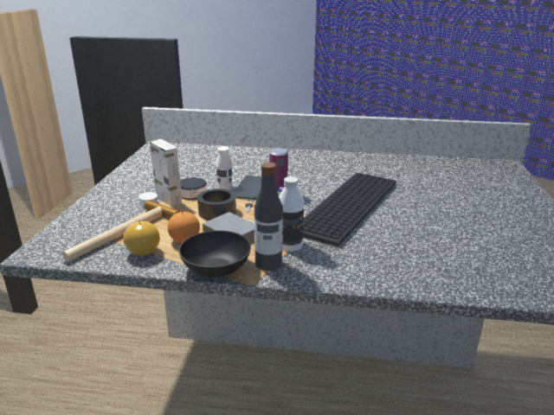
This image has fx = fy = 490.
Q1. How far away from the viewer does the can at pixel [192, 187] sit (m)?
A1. 1.356

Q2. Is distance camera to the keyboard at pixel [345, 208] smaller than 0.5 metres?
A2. Nope.

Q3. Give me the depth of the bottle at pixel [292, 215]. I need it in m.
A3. 1.076

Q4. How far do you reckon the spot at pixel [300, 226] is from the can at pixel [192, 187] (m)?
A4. 0.400

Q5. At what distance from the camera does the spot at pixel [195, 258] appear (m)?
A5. 1.062

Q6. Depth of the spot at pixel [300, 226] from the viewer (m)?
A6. 1.099

